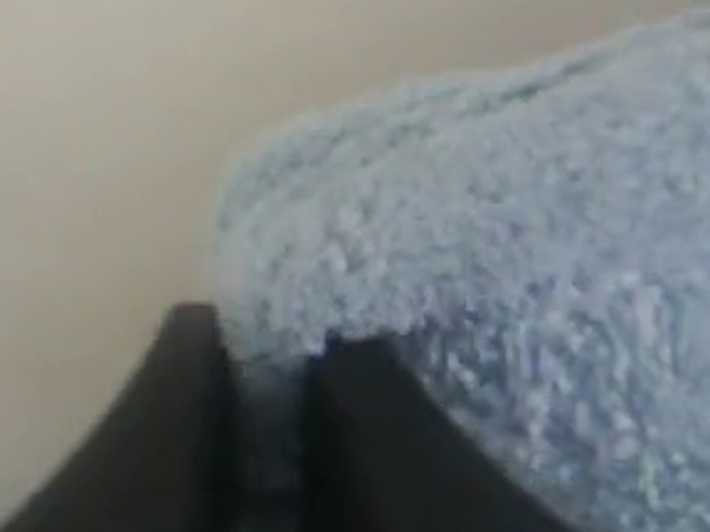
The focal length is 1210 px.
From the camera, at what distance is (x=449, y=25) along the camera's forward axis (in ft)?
0.542

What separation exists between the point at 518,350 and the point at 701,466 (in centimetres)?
2.5

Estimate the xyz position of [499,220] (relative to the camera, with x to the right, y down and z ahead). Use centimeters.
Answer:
(1.6, -0.5, 13.6)

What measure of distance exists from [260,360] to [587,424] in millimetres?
41

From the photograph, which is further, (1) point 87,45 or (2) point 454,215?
(1) point 87,45

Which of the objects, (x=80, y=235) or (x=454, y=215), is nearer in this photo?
(x=454, y=215)

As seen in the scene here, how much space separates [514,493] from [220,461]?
20mm

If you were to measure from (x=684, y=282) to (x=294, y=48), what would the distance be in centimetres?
5.9

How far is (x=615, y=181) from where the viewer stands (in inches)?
5.46

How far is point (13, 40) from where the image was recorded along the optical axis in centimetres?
16.4

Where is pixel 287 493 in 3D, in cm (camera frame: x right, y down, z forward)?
(-0.7, 2.2, 12.0)

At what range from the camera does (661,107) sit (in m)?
0.140

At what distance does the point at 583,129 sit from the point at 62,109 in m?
0.071

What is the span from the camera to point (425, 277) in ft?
0.438

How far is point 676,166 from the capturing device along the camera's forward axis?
0.460 ft

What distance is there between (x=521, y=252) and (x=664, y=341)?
2.0 cm

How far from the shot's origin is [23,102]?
0.537ft

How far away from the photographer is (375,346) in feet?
0.342

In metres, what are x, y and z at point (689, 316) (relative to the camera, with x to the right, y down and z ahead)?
(0.038, 0.005, 0.143)

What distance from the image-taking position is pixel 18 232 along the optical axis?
6.41 inches
